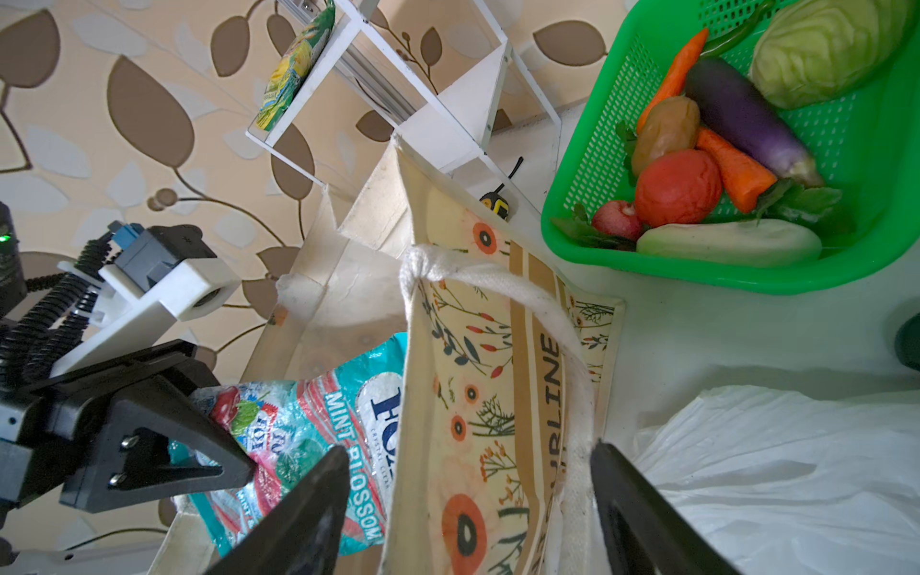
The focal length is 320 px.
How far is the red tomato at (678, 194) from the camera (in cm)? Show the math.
Actual size ~ 6.6 cm
Opposite edges: (674, 152), (681, 223)
Size in the image = sqrt((681 - 674)**2 + (223 - 152)**2) = 71 px
Depth = focal length * actual size / size in the image = 320 * 6.6 / 71 = 29.7 cm
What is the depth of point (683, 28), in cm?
41.2
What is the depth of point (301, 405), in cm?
19.1
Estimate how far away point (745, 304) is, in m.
0.289
